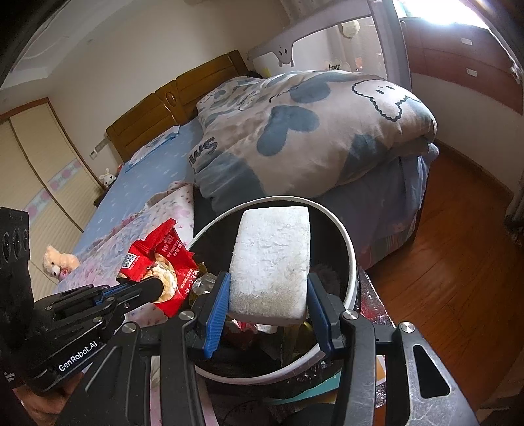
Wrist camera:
Q1. Does the white foam block located at 270,261 sit sideways between the red snack wrapper and the image's left edge?
A) yes
B) no
A1. B

Q2. Someone directly behind the camera, looking where it looks, wants to face the red snack wrapper. Should they turn left or right?
A) right
B) left
A2. B

